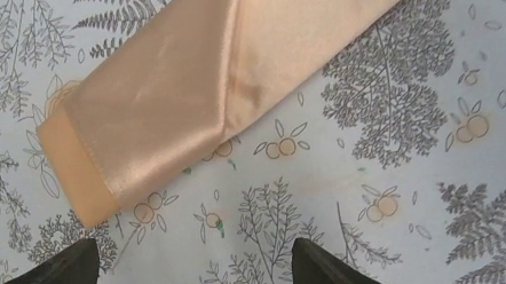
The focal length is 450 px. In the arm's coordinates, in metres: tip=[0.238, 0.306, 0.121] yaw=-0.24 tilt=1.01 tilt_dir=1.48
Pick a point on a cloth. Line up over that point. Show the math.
Cloth: at (414, 158)
Spot straight below the gripper: (241, 247)
Offset right in the image ≈ 0.092 m
Offset up in the image ≈ 0.045 m
Image right, in the arm's axes = (cos(yaw), sin(yaw)) = (cos(-0.24), sin(-0.24)) = (0.971, -0.238)
Image up, in the arm's axes = (-sin(yaw), cos(yaw)) = (0.238, 0.971)
Move = offset right × image right + offset up × image up = 0.092 × (0.971, -0.238) + 0.045 × (0.238, 0.971) = (0.100, 0.022) m
Target = tip + move = (0.238, 0.306) + (0.100, 0.022) = (0.338, 0.328) m
Distance to move = √(0.100² + 0.022²) = 0.102 m
Lined up to begin with (within 0.02 m)? 0.102 ≥ 0.02, so no
